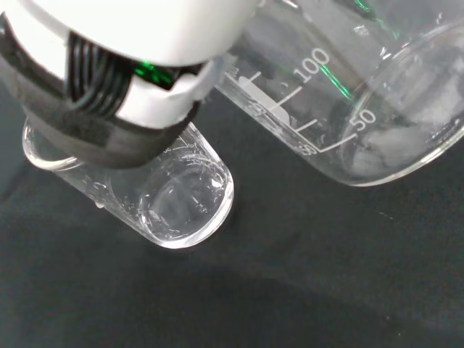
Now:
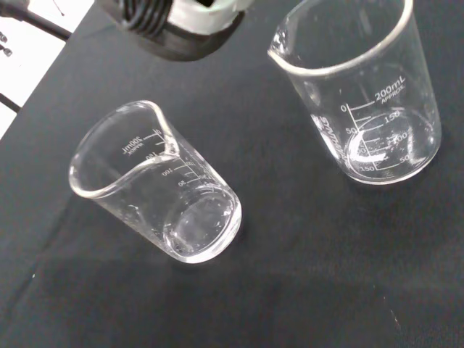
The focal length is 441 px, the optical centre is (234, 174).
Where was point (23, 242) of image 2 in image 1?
out of view
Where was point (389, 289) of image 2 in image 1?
[406, 324]
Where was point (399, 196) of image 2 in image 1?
[432, 206]
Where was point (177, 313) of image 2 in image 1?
[146, 305]
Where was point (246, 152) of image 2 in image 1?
[247, 119]
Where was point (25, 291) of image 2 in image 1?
out of view
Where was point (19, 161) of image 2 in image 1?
out of view
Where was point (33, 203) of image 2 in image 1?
out of view
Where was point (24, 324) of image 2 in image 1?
out of view
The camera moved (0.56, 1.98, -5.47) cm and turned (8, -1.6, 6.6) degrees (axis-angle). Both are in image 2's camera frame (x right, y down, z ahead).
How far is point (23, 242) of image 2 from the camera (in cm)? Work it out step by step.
Match in image 1: out of view, so can't triangulate
Depth by eye ≈ 41.9 cm
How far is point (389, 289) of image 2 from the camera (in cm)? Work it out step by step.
Match in image 1: (406, 324)
Lens distortion: small
Corrected for the turn = (406, 324) rotated by (-8, 1.6, -6.6) degrees = (452, 375)
Disparity in y = 375 - 289 = 86 px
Pixels from centre = 375 - 174 = 201 px
Depth = (focal length * move down - pixels from centre * move ahead) / disparity = (441 * 1.98 - 201 * (-5.47)) / 86 = (873.18 - (-1099.47)) / 86 = 1972.65 / 86 = 22.9 cm
